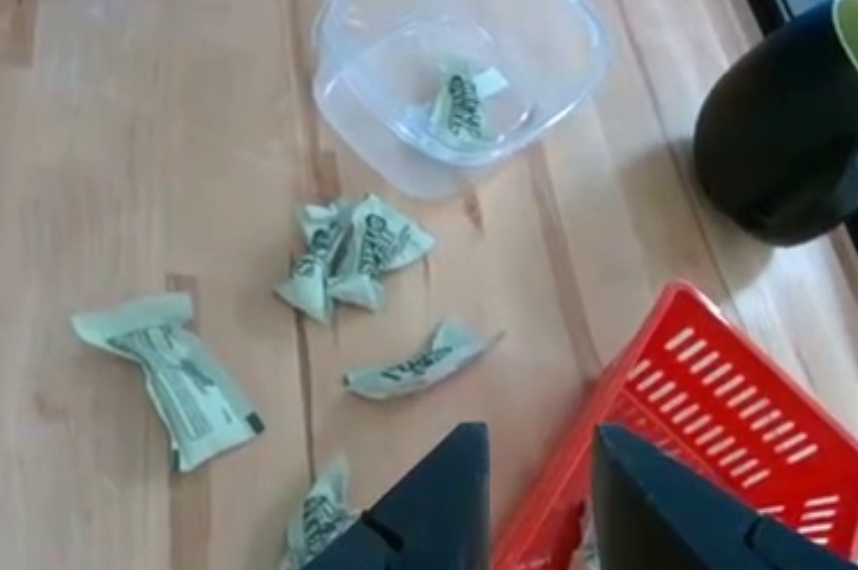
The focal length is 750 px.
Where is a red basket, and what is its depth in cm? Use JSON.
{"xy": [691, 387], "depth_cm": 31.0}
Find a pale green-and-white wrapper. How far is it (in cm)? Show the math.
Position in the image: (210, 419)
Opposite edges: (126, 304), (215, 454)
Size in the image = √((215 - 126)² + (454 - 304)²) = 174 px
Real size ≈ 5.6 cm
Distance = focal length × real size / size in the image = 750 × 5.6 / 174 = 24.1 cm
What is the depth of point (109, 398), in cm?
22.9
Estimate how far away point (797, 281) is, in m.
0.43
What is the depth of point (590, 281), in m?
0.35
